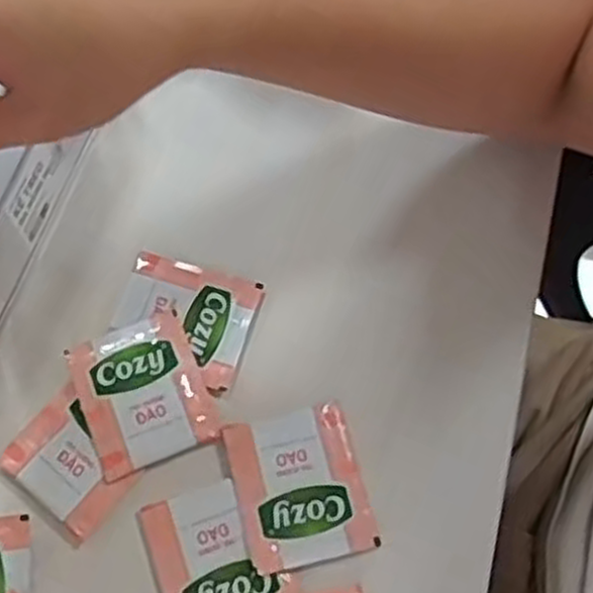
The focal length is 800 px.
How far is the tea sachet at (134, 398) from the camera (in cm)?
43.3
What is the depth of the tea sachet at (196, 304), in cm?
45.4
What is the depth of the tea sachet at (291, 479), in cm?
41.5
